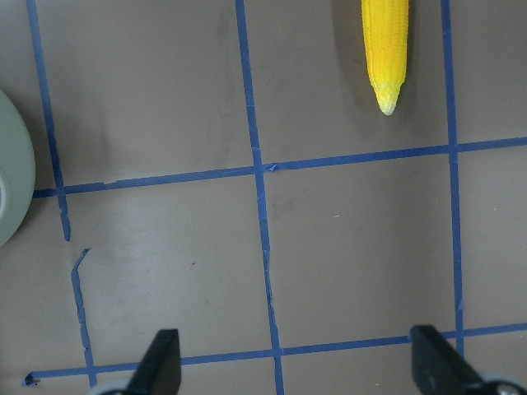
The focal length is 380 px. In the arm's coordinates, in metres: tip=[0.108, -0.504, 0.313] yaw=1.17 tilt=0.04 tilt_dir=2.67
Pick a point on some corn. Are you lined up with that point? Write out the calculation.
Corn: at (384, 16)
Going straight down, the gripper lands at: (276, 229)
Gap right in the image ≈ 0.117 m
Gap up in the image ≈ 0.229 m
Image right, in the arm's axes = (cos(yaw), sin(yaw)) = (cos(1.17), sin(1.17)) = (0.390, 0.921)
Image up, in the arm's axes = (-sin(yaw), cos(yaw)) = (-0.921, 0.390)
Move = gap right * image right + gap up * image up = 0.117 * (0.390, 0.921) + 0.229 * (-0.921, 0.390) = (-0.165, 0.197) m
New position = tip + move = (0.108, -0.504) + (-0.165, 0.197) = (-0.057, -0.307) m
Length of the move = sqrt((-0.165)^2 + 0.197^2) = 0.257 m
Lined up (within 0.02 m)? 0.257 >= 0.02, so no
